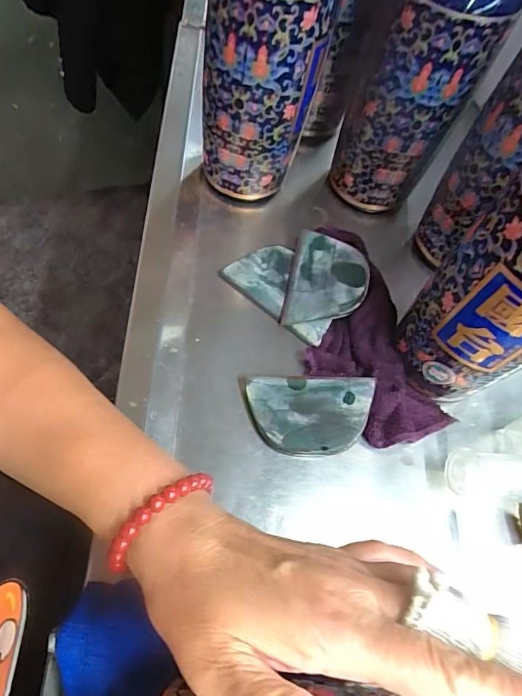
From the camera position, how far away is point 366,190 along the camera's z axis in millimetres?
423

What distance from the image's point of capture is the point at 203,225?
1.340 feet

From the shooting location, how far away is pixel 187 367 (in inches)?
13.13

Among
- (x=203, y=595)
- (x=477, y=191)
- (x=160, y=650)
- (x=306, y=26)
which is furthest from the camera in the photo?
(x=477, y=191)

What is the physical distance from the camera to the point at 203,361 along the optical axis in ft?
1.116

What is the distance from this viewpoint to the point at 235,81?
1.106 ft

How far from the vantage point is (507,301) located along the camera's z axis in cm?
26.0

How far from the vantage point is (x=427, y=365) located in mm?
327

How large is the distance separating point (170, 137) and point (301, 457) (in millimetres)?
974

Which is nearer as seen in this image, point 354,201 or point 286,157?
point 286,157

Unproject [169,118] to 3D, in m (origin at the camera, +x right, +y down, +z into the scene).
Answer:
(-0.204, -0.479, 1.044)

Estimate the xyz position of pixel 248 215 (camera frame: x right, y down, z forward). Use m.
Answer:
(-0.014, -0.115, 0.436)

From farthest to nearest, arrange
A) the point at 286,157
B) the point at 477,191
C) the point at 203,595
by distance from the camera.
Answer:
the point at 286,157, the point at 477,191, the point at 203,595

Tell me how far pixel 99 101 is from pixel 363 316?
3.811 ft

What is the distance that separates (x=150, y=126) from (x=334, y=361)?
118.7 cm

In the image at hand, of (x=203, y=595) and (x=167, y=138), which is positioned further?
(x=167, y=138)

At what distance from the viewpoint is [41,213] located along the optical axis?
1122 millimetres

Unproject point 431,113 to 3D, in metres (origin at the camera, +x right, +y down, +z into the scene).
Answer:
(0.117, -0.161, 0.365)

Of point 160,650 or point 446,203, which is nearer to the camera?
point 160,650

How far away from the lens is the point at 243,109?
1.143ft

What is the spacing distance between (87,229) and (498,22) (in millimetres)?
962

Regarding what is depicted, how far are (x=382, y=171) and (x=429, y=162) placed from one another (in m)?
0.037

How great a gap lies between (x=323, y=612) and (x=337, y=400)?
18.5 cm
